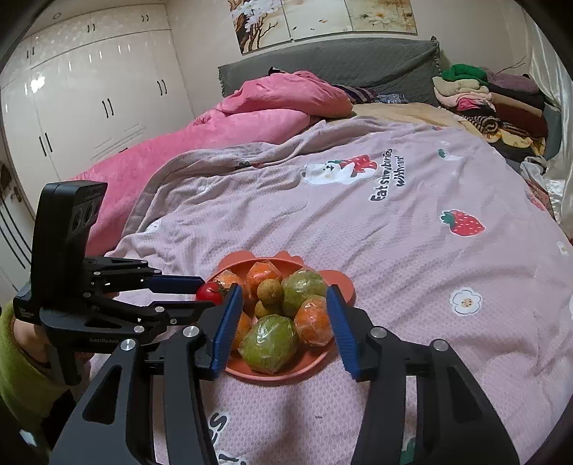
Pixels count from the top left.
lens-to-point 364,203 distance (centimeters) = 31.2
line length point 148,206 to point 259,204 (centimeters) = 24.8
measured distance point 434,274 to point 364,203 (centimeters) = 16.1
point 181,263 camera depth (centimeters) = 27.4
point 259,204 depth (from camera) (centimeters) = 35.6
